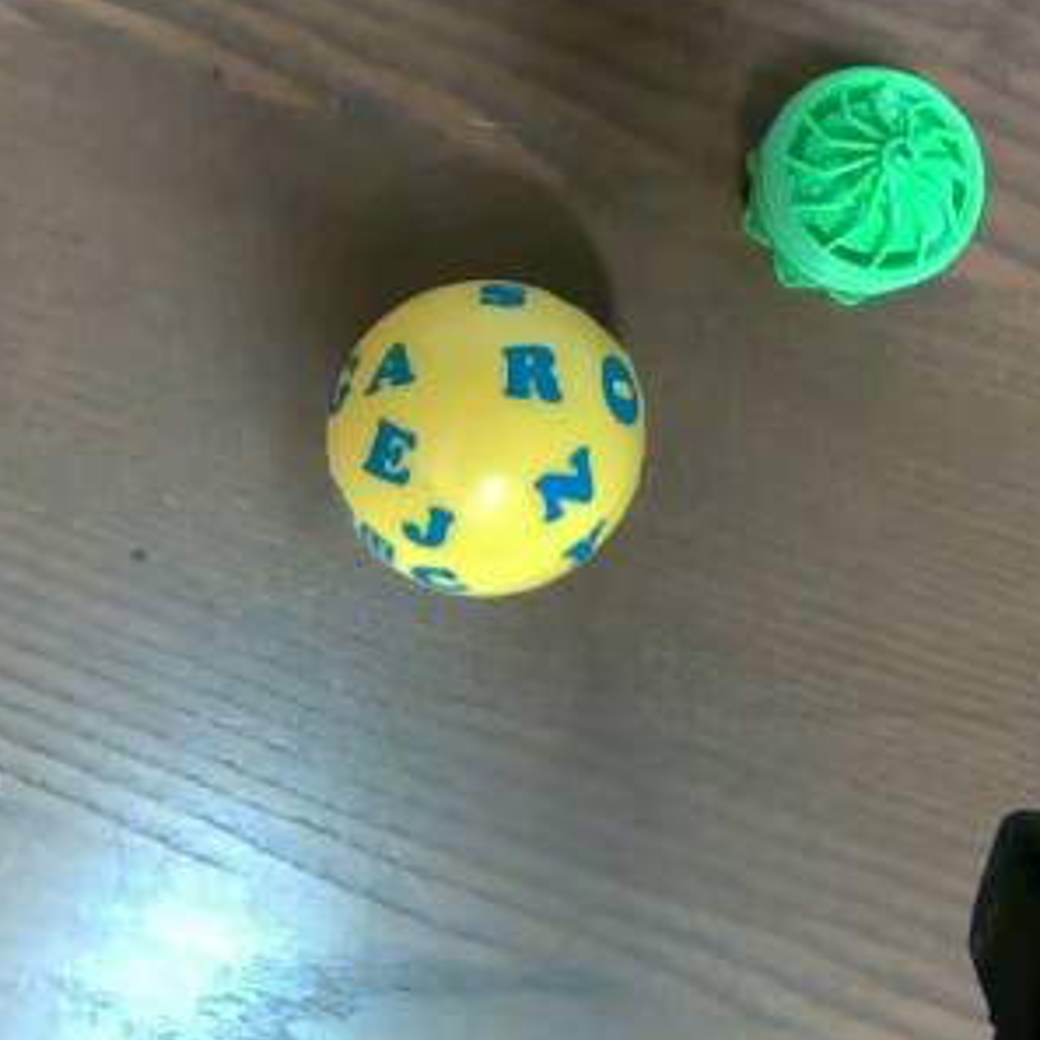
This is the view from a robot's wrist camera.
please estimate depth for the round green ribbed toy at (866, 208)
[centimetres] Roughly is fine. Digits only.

25

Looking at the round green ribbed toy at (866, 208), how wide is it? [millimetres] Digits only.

52

